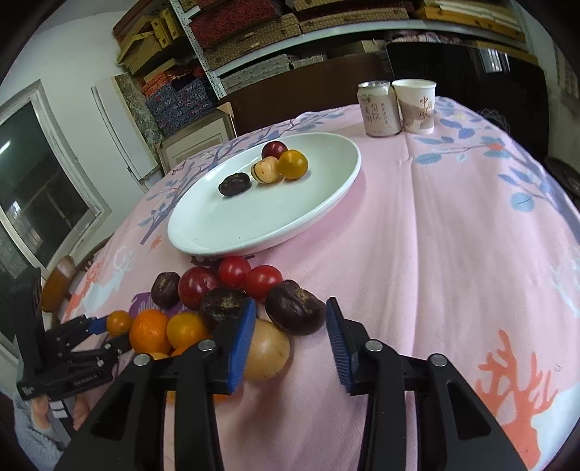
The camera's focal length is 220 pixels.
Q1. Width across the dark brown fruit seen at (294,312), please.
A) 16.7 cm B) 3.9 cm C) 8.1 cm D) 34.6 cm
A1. B) 3.9 cm

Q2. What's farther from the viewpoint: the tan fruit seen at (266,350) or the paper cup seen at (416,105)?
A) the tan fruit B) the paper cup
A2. B) the paper cup

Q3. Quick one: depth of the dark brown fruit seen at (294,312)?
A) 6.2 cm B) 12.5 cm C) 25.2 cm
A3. B) 12.5 cm

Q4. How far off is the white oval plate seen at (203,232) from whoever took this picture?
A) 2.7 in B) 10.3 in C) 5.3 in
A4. B) 10.3 in

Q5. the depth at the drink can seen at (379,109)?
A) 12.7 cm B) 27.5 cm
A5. B) 27.5 cm

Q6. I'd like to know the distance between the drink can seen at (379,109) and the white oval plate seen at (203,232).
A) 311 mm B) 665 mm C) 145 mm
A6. A) 311 mm

